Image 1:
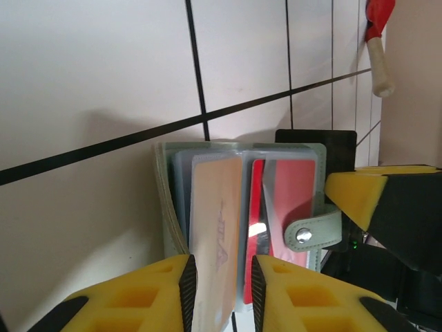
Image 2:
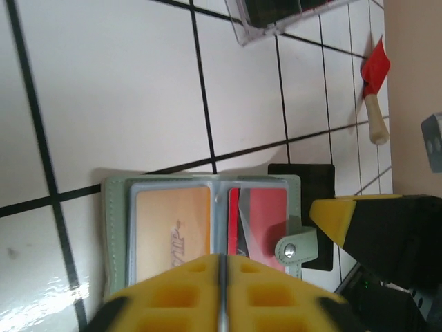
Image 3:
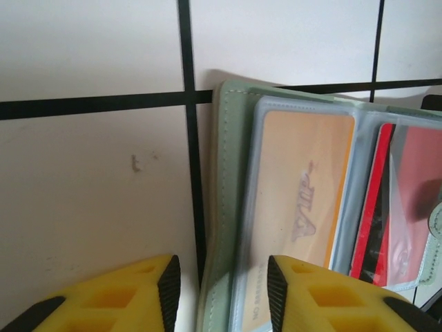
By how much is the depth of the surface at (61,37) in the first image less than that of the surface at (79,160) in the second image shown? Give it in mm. 45 millimeters.
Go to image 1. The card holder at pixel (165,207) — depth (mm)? About 111 millimeters.
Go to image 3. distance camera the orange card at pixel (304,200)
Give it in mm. About 112 millimeters.
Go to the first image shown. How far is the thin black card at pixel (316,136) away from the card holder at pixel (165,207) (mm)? About 121 millimeters.
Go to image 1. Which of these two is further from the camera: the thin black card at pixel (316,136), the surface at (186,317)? The thin black card at pixel (316,136).
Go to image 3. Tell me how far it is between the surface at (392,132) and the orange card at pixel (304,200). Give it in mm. About 59 millimeters.
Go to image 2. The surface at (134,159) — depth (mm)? About 148 millimeters.
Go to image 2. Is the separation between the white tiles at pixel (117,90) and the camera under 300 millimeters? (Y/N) Y.
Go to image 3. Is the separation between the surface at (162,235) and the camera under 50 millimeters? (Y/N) N.
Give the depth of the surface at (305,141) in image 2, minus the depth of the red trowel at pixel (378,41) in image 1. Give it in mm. -59 millimeters.
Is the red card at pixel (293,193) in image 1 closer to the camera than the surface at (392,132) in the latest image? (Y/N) N.
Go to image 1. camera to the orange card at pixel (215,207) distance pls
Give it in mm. About 121 millimeters.
